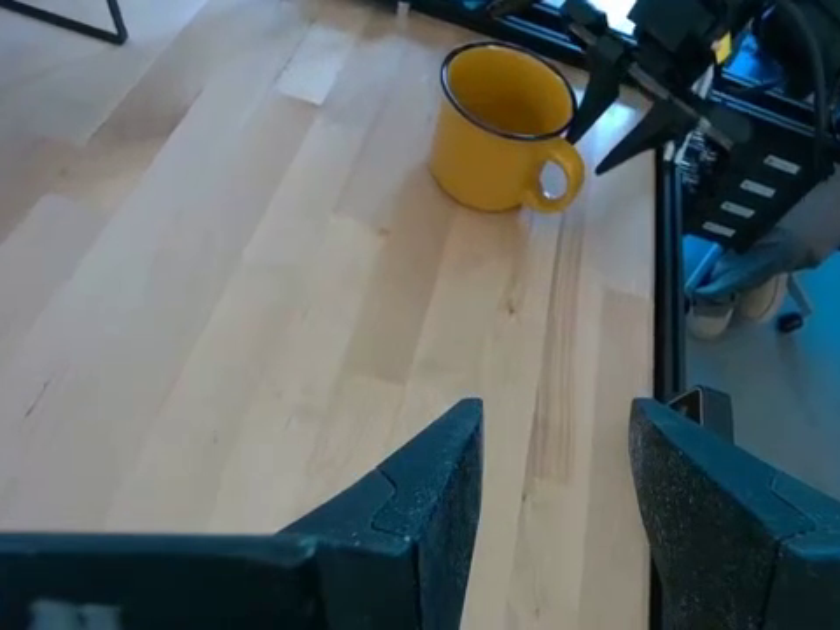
Q1. Work out how far left or right the yellow mug at (x=506, y=111) is from the claw.
A1. Left by 0.8 cm.

Q2. How far forward of the tool tip is the yellow mug at (x=506, y=111), along the tool axis?
A2. 44.5 cm.

